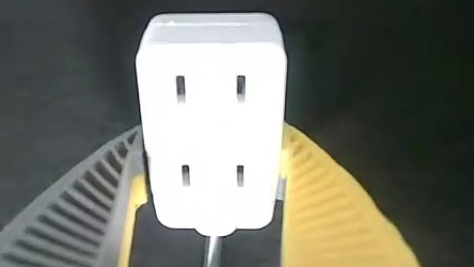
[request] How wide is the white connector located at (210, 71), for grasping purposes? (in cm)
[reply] 3.3 centimeters
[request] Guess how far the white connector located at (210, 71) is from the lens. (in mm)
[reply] 108 millimeters
